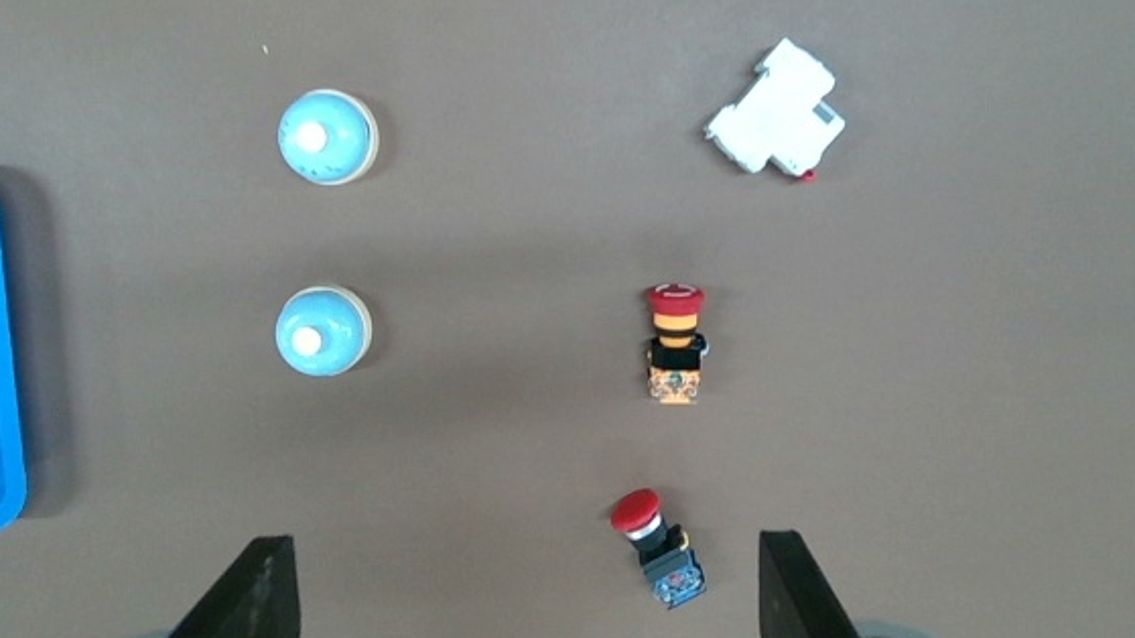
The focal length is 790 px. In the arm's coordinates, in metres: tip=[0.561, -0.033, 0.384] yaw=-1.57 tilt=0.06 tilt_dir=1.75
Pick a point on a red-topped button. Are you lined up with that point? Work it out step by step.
Red-topped button: at (640, 506)
Spot straight below the gripper: (593, 275)
Offset right in the picture ≈ 0.032 m
Offset up in the picture ≈ -0.162 m
Picture right, in the arm's axes = (cos(yaw), sin(yaw)) = (cos(-1.57), sin(-1.57)) = (0.001, -1.000)
Picture up, in the arm's axes = (-sin(yaw), cos(yaw)) = (1.000, 0.001)
Move = offset right * picture right + offset up * picture up = 0.032 * (0.001, -1.000) + (-0.162) * (1.000, 0.001) = (-0.162, -0.032) m
Goal = tip + move = (0.561, -0.033) + (-0.162, -0.032) = (0.399, -0.065) m
Distance to move = sqrt((-0.162)^2 + (-0.032)^2) = 0.165 m
Lined up (within 0.02 m)? 0.165 >= 0.02, so no
